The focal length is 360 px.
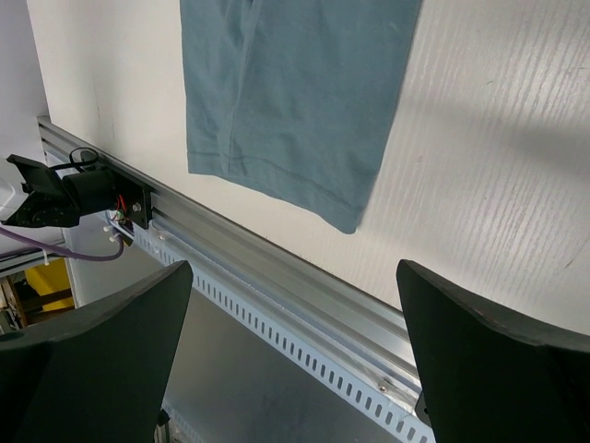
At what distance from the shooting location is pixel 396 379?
0.312m

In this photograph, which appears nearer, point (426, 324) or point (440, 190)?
point (426, 324)

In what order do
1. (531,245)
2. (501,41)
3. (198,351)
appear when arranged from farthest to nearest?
(198,351) → (531,245) → (501,41)

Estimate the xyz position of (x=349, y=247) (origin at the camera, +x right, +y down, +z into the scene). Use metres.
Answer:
(0.046, 0.018, 0.306)

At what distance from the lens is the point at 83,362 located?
0.076 m

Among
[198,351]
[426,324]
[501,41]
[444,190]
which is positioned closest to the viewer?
[426,324]

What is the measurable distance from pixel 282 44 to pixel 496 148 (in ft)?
0.557

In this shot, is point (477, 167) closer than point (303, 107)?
Yes

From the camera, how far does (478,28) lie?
20.2cm

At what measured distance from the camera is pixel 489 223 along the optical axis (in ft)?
0.751

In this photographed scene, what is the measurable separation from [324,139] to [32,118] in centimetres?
70.2

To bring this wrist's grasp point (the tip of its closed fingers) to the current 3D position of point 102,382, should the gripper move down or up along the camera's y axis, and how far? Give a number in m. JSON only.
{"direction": "down", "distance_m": 0.019}

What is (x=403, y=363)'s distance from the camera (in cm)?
30.4

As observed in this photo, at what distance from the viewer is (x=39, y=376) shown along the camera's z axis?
6.3 centimetres

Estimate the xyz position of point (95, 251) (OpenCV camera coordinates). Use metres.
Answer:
(-0.402, 0.050, 0.715)

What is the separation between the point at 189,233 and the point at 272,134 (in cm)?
21.7

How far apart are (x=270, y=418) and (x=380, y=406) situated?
0.192 m

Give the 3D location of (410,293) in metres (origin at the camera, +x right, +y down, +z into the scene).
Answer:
(0.043, 0.025, 0.135)

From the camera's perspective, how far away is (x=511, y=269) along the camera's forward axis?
229 mm

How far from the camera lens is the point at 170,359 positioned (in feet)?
0.418

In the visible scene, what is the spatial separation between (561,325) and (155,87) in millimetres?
444

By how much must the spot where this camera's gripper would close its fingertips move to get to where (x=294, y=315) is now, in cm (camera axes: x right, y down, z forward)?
(0.0, 7.5, 22.5)

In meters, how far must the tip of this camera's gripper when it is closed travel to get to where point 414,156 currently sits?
0.144

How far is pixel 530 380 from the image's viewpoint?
66 millimetres

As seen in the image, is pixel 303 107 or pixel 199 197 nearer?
pixel 303 107

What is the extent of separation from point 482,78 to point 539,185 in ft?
0.231

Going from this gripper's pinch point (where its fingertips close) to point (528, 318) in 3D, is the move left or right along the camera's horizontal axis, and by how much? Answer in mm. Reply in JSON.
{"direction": "right", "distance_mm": 58}
